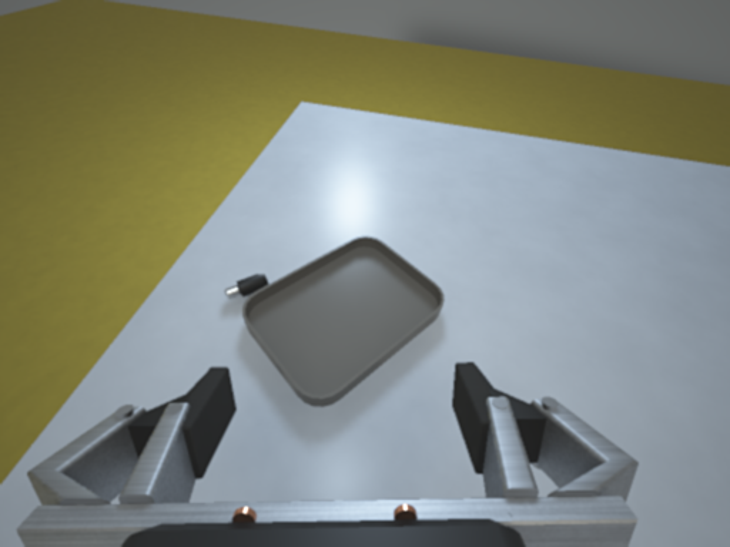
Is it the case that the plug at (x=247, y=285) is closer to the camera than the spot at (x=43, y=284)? yes
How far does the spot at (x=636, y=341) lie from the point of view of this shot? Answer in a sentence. Its depth is about 34.5 cm.
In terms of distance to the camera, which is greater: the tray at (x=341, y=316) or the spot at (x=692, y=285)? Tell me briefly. The spot at (x=692, y=285), by depth.
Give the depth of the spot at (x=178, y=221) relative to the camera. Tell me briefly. Approximately 165.9 cm.
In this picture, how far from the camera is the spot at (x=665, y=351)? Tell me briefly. Roughly 33.9 cm from the viewpoint.
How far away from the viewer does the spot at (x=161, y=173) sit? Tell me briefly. 191.4 cm from the camera.
